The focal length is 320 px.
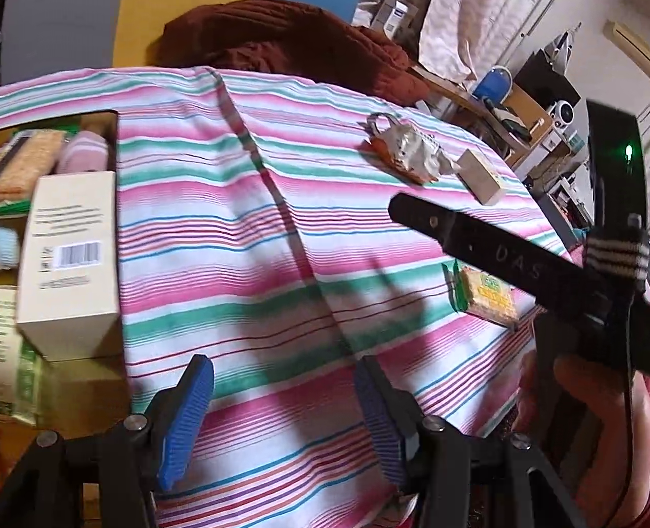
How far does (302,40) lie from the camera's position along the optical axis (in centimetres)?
62.0

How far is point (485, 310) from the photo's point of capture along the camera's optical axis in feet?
0.99

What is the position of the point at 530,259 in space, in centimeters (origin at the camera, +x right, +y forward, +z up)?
(8.2, 10.6, 0.3)

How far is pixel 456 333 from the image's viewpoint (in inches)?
10.89

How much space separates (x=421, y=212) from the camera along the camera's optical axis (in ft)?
0.53

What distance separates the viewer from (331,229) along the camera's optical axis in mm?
279

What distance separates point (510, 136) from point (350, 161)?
171.6 cm

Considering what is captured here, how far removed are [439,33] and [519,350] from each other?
1.38 metres

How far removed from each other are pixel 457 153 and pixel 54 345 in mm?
707

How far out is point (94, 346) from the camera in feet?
0.41

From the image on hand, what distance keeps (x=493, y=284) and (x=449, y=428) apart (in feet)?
0.98

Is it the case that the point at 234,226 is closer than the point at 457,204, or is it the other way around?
the point at 234,226

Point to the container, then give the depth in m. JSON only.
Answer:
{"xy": [106, 206], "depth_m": 0.137}

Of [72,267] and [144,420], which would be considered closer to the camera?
[144,420]

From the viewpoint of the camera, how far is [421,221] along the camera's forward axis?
16.3cm

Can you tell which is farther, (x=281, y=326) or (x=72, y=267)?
(x=281, y=326)

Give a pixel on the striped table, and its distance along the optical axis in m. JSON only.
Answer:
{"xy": [240, 237], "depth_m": 0.245}

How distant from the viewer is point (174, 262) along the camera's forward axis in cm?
19.6

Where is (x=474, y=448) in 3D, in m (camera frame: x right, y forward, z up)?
(0.044, 0.070, -0.050)
